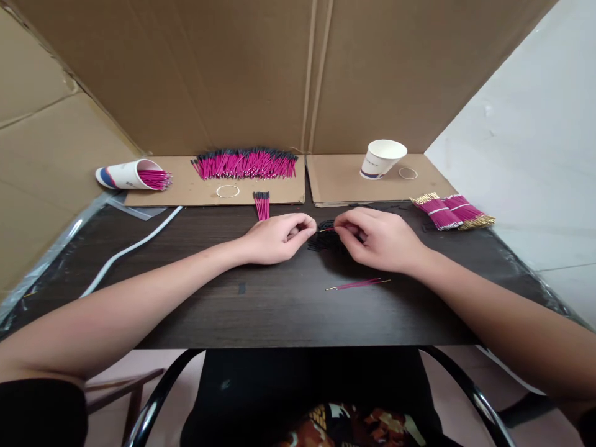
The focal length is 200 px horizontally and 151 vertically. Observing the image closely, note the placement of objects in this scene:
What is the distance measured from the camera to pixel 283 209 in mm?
404

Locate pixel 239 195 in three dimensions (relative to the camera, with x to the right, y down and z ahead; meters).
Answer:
(-0.122, -0.077, 0.406)

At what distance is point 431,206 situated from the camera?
39.1 cm

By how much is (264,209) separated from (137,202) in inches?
10.10

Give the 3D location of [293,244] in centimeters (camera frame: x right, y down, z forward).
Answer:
(-0.7, 4.0, 29.3)

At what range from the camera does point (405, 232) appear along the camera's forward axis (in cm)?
25.4

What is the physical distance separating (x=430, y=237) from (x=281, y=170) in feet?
1.149

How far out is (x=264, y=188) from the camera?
1.379 ft

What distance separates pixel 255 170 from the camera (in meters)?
0.431

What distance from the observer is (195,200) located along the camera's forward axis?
1.296 ft

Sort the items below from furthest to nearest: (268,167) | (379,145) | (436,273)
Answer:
(268,167)
(379,145)
(436,273)

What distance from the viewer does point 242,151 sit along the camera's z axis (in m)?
0.452

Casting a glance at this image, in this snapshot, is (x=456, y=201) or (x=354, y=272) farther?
(x=456, y=201)

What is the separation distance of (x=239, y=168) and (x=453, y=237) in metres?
0.468

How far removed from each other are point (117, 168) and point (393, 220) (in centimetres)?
48.2

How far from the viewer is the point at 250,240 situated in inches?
10.82

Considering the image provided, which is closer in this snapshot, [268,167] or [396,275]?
[396,275]

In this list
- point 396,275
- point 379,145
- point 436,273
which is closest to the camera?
point 436,273

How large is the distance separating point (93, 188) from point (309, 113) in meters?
0.464

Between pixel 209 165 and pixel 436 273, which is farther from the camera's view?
pixel 209 165

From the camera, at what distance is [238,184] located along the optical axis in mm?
424

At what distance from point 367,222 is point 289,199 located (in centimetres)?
19.3

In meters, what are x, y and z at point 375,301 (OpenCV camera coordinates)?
(0.114, 0.152, 0.291)
